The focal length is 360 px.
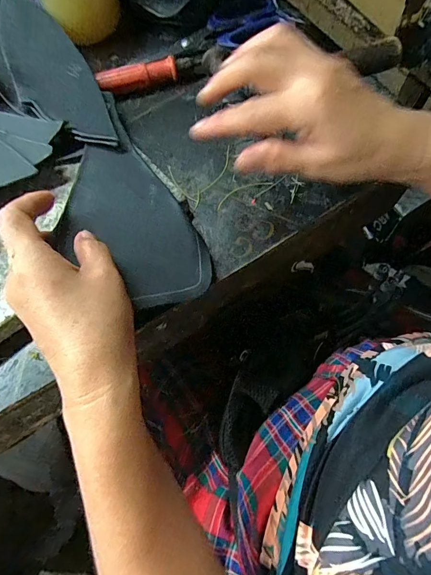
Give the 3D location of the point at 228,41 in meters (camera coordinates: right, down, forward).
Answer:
(0.014, -0.260, 0.394)

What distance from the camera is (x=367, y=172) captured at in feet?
0.81

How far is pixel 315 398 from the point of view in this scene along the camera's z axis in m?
0.32

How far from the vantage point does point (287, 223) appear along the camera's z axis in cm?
30.7

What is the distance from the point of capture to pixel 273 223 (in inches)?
12.11

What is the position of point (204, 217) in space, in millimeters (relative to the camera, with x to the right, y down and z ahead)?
(-9, -59, 313)

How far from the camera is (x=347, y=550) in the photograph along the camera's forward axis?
0.630ft

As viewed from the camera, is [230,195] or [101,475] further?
[230,195]

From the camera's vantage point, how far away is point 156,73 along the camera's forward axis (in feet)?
1.21

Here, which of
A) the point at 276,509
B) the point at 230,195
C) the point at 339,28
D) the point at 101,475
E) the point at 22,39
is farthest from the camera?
the point at 339,28

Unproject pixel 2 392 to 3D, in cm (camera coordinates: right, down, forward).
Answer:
(-15.2, 7.5, 26.2)

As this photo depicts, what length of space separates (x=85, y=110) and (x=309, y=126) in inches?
7.99

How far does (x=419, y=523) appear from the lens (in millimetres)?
181

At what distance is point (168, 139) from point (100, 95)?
0.227ft

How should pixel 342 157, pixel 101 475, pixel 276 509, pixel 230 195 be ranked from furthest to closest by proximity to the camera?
pixel 230 195
pixel 276 509
pixel 342 157
pixel 101 475

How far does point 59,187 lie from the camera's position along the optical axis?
309 millimetres

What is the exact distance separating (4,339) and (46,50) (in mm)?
276

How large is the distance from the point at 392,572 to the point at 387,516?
3.1cm

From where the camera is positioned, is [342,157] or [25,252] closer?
[25,252]

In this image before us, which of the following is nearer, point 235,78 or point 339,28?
point 235,78

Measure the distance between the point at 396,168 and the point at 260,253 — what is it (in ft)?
0.37

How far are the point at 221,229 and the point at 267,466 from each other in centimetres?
20.2

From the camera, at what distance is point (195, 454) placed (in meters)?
0.40
